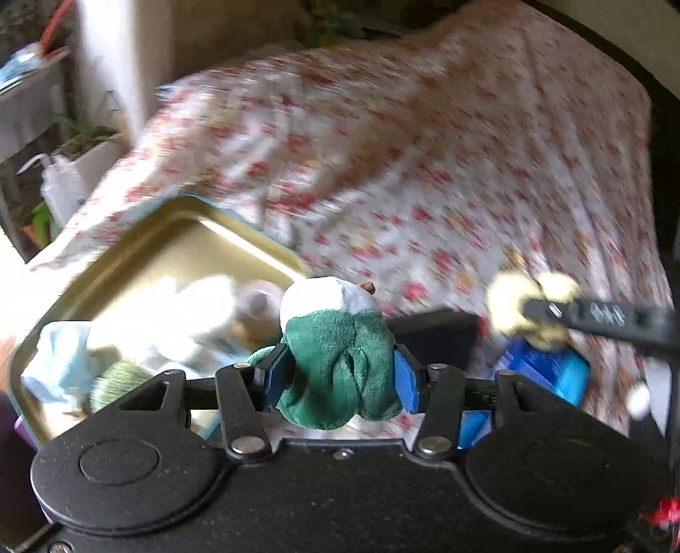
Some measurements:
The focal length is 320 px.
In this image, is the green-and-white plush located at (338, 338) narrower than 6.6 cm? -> Yes.
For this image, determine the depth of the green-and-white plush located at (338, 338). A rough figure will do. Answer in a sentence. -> The green-and-white plush located at (338, 338) has a depth from the camera of 0.13 m.
